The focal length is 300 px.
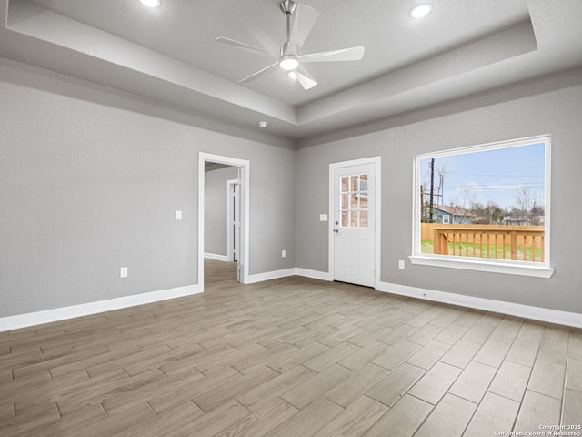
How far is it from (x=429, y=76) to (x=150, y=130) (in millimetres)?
3616

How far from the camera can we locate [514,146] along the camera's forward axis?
3.64m

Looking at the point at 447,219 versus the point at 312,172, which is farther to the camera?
the point at 312,172

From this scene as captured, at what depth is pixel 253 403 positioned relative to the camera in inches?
73.6

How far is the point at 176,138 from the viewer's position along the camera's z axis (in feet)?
14.3

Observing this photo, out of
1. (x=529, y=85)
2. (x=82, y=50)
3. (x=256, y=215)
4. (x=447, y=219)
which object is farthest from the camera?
(x=256, y=215)

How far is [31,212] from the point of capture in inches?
126

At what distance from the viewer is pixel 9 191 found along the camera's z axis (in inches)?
121

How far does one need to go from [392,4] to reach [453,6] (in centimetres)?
54

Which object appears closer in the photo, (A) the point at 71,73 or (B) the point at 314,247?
(A) the point at 71,73

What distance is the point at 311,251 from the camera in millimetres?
5879

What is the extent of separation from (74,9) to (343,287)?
4.76m

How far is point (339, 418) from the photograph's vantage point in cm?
173

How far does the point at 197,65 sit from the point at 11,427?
367 cm

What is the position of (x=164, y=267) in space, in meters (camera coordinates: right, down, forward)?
(-1.79, 0.69, 4.23)

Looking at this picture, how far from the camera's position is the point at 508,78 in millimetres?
3406

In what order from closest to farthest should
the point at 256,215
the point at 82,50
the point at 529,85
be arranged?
1. the point at 82,50
2. the point at 529,85
3. the point at 256,215

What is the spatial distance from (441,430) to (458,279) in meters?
2.73

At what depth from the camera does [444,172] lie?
4.34m

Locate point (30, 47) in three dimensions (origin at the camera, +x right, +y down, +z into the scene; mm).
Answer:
(-2476, -1621, 2850)

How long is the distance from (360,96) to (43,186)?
4030 mm

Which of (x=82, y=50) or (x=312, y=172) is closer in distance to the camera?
(x=82, y=50)

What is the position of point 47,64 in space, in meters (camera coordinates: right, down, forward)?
(-2.56, -1.62, 3.15)
